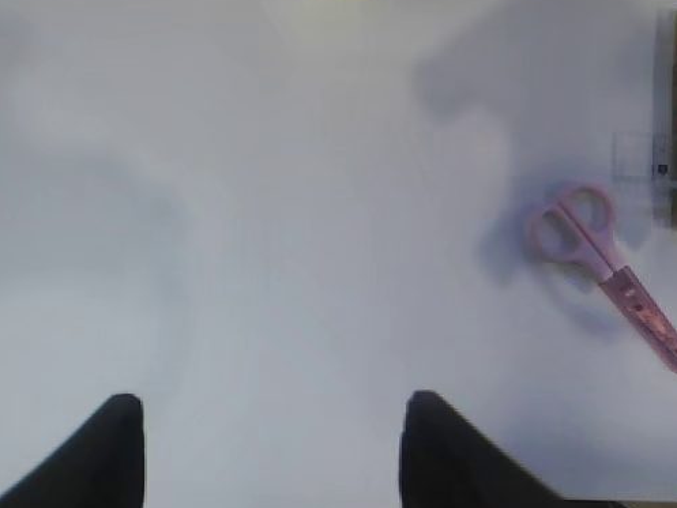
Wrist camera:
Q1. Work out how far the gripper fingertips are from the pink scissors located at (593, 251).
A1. 324 mm from the fingertips.

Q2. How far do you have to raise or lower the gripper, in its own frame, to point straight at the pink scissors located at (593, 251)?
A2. It's 58 mm down in the gripper's frame.

